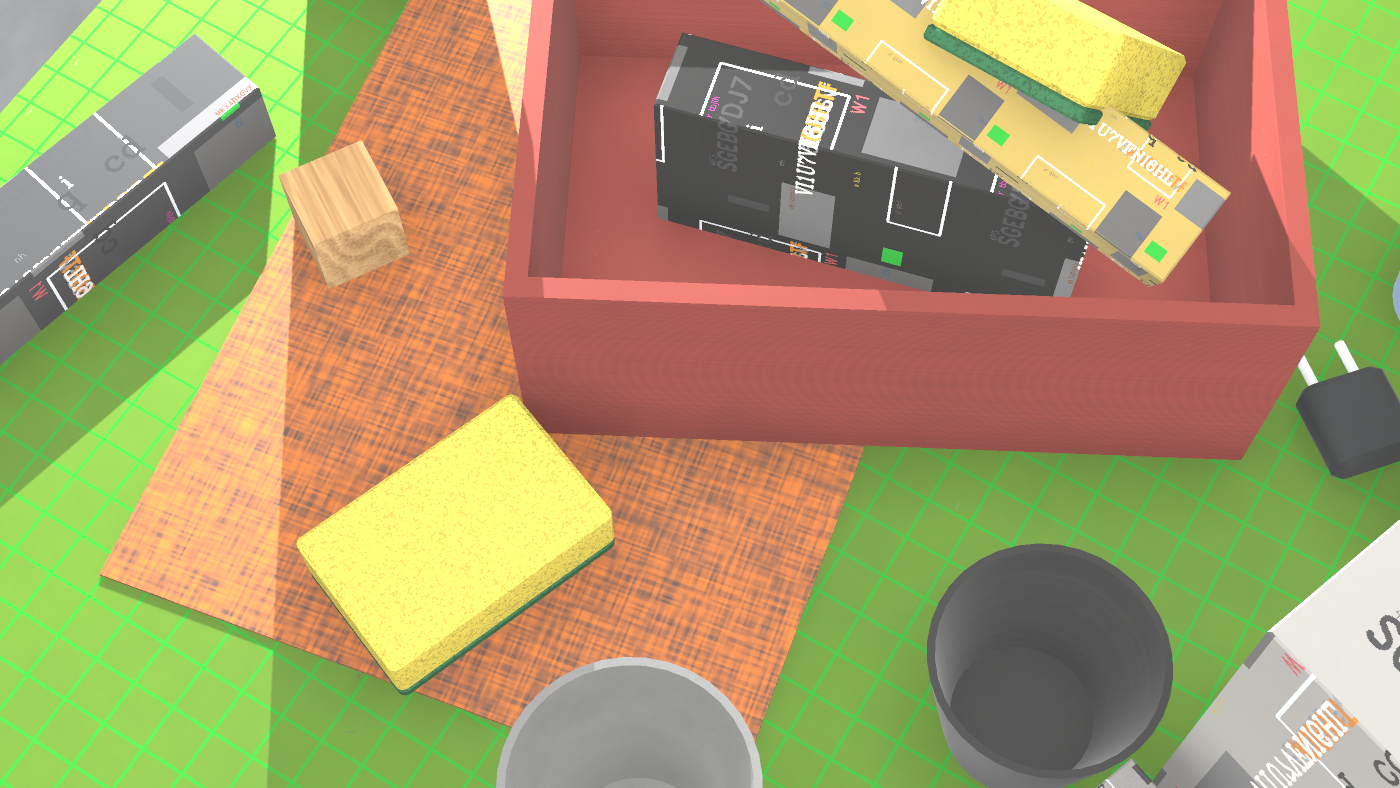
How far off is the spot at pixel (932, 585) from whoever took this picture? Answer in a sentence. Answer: In this image, the depth of the spot at pixel (932, 585) is roughly 815 millimetres.
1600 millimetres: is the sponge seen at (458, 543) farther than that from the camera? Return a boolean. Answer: False
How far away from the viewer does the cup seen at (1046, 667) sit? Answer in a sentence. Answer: In this image, the depth of the cup seen at (1046, 667) is roughly 796 millimetres.
